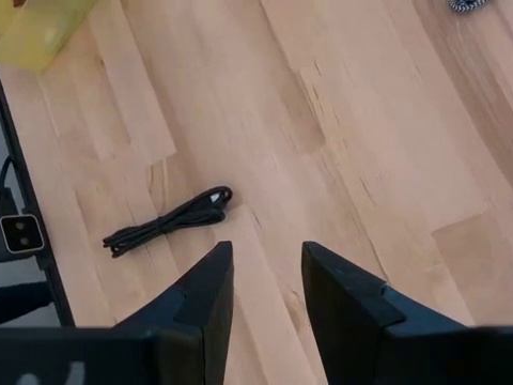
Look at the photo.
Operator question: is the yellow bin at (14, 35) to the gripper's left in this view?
Yes

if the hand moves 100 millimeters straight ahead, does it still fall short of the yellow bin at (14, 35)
Yes

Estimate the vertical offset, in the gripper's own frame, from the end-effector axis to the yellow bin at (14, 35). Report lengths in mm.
Looks like 87 millimeters up.

